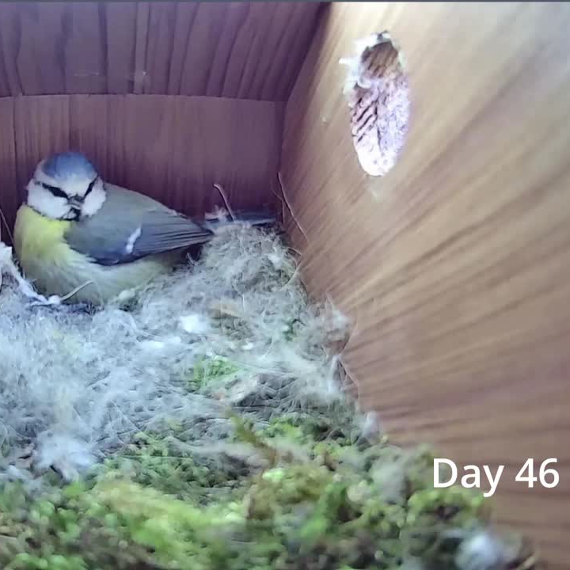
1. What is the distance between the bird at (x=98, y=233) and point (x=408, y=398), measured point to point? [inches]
~7.5 inches
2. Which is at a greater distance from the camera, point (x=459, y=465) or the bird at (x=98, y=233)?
the bird at (x=98, y=233)
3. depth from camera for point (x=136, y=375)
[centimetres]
~41.7 centimetres
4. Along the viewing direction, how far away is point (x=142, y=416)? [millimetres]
~396 millimetres
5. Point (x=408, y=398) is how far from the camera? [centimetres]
~35.0 centimetres
